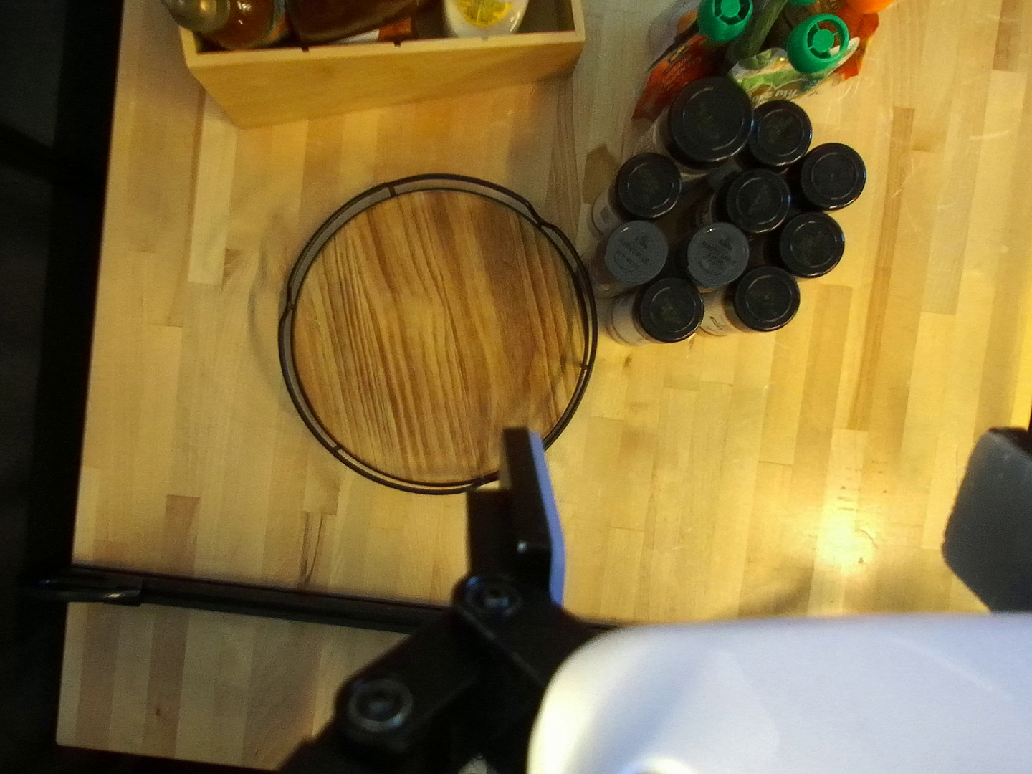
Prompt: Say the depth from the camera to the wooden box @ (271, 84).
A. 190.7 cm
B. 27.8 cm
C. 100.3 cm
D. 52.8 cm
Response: D.

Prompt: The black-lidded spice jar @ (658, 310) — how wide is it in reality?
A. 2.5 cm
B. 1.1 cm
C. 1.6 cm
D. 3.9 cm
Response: D.

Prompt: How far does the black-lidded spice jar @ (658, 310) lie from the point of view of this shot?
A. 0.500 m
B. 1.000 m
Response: A.

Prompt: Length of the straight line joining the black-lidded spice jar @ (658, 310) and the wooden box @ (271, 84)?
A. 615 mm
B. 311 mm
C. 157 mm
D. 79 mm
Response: B.

